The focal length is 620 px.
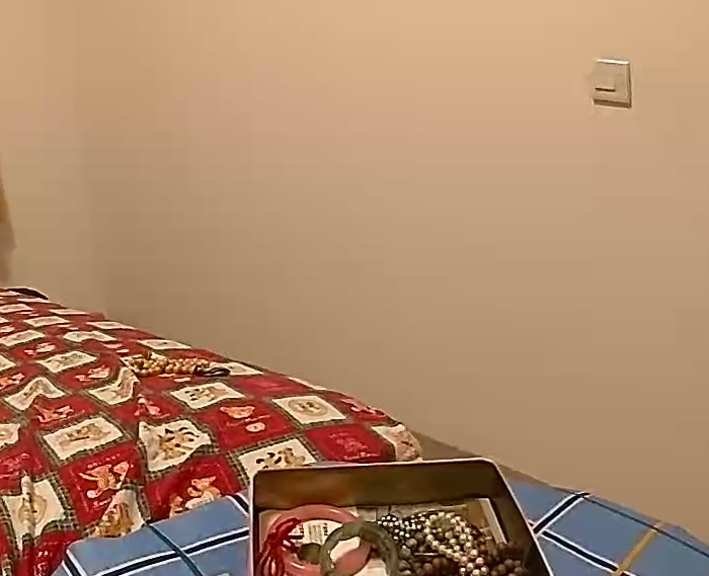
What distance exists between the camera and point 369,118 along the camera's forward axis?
5.217 ft

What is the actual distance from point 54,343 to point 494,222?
992mm

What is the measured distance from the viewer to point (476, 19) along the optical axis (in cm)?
135.3

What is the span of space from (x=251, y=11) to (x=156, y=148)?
2.169ft

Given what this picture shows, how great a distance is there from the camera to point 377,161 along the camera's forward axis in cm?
160.8

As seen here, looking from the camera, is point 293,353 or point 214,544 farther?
point 293,353

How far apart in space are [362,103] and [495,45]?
40.6 centimetres

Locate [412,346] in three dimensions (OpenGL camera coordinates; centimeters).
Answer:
(15.5, -15.1, -165.9)

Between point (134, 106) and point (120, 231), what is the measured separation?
1.725 feet

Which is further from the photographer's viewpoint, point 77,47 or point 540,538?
point 77,47

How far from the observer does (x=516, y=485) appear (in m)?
0.53

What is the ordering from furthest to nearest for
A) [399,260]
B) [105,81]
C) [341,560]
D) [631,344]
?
[105,81] > [399,260] > [631,344] > [341,560]

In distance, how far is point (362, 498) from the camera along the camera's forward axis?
0.49m

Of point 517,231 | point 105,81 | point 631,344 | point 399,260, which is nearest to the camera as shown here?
point 631,344

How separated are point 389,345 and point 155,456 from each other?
1.18 meters

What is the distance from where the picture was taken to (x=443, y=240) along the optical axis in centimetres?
153.8

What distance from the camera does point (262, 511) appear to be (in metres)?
0.47

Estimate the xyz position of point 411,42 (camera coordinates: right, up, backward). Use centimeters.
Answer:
(16.9, 61.3, -146.6)

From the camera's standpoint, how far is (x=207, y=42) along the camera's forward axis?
186.2cm

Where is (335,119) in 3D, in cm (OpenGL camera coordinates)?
(-3.1, 45.5, -165.0)

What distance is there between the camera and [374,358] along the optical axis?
1748mm

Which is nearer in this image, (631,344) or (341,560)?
(341,560)

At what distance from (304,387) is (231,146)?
1.26 m
